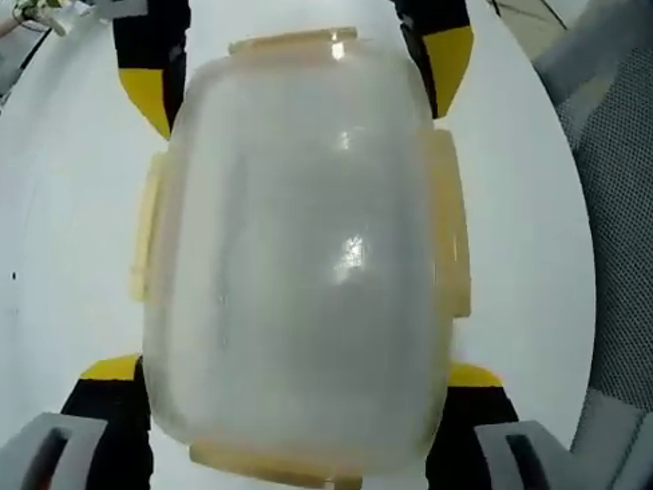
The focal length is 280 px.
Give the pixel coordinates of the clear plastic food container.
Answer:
(299,261)

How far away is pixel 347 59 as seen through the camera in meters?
0.10

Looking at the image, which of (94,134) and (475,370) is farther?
(94,134)

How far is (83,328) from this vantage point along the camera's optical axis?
0.17 m

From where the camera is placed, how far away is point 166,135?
0.352ft

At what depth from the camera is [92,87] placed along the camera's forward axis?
0.23 m

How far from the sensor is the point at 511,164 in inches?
6.24

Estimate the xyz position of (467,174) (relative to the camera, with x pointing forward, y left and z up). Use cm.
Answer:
(16.1, -9.1, 4.3)

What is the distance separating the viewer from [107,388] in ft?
0.19

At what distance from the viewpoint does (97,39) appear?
0.899ft

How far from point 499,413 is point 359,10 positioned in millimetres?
305

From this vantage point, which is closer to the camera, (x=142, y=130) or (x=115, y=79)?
(x=142, y=130)

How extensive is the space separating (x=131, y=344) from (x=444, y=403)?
201mm

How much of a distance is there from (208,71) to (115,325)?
191mm

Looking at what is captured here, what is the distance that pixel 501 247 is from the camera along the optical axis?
150mm

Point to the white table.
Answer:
[31,234]

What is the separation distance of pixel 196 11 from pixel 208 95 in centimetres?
27.8

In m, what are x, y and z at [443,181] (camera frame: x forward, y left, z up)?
(0.090, -0.041, 0.021)

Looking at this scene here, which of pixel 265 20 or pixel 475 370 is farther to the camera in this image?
pixel 265 20

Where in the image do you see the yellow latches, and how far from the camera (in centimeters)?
[448,221], 8.7 centimeters
